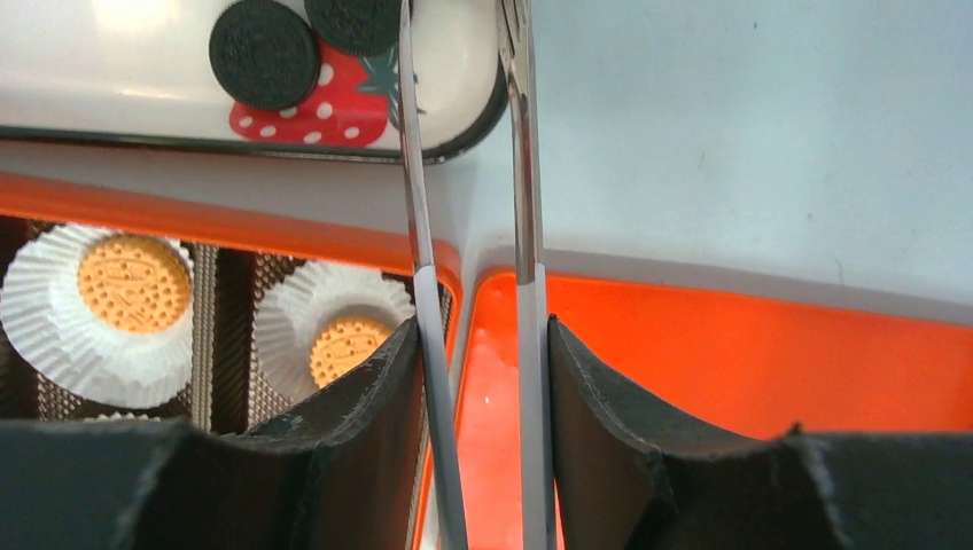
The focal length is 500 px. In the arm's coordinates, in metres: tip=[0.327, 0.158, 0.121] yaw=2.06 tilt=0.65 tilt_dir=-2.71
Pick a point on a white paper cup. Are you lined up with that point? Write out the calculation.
White paper cup: pixel (123, 369)
Going straight down, the gripper lands at: (478, 256)
Offset right in the image: about -0.178 m
Offset up in the image: about -0.052 m
Image right, in the arm's axes = (cos(yaw), sin(yaw)) = (cos(2.06), sin(2.06)) = (-0.470, 0.883)
Image up, in the arm's axes = (-sin(yaw), cos(yaw)) = (-0.883, -0.470)
Move = offset right * image right + offset up * image up = -0.178 * (-0.470, 0.883) + (-0.052) * (-0.883, -0.470) = (0.130, -0.133) m
Target = tip + move = (0.327, 0.158) + (0.130, -0.133) = (0.457, 0.025) m
Length of the move = sqrt(0.130^2 + (-0.133)^2) = 0.186 m
Lined up (within 0.02 m)? 0.186 >= 0.02, so no
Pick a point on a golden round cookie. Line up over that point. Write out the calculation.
Golden round cookie: pixel (352, 337)
Going straight down, the gripper lands at: (478, 256)
Offset right in the image: about -0.062 m
Offset up in the image: about -0.036 m
Image right, in the arm's axes = (cos(yaw), sin(yaw)) = (cos(2.06), sin(2.06)) = (-0.470, 0.883)
Image up, in the arm's axes = (-sin(yaw), cos(yaw)) = (-0.883, -0.470)
Move = offset right * image right + offset up * image up = -0.062 * (-0.470, 0.883) + (-0.036) * (-0.883, -0.470) = (0.061, -0.038) m
Target = tip + move = (0.327, 0.158) + (0.061, -0.038) = (0.388, 0.120) m
Length of the move = sqrt(0.061^2 + (-0.038)^2) = 0.072 m
Lined up before the move (within 0.02 m)? 0.072 >= 0.02, so no
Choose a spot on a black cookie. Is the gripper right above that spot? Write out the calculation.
Black cookie: pixel (265, 56)
Going straight down, the gripper lands at: (478, 256)
Offset right in the image: about -0.092 m
Offset up in the image: about 0.094 m
Image right, in the arm's axes = (cos(yaw), sin(yaw)) = (cos(2.06), sin(2.06)) = (-0.470, 0.883)
Image up, in the arm's axes = (-sin(yaw), cos(yaw)) = (-0.883, -0.470)
Move = offset right * image right + offset up * image up = -0.092 * (-0.470, 0.883) + 0.094 * (-0.883, -0.470) = (-0.040, -0.125) m
Target = tip + move = (0.327, 0.158) + (-0.040, -0.125) = (0.287, 0.033) m
Length of the move = sqrt((-0.040)^2 + (-0.125)^2) = 0.131 m
Lined up (within 0.02 m)? 0.131 >= 0.02, so no
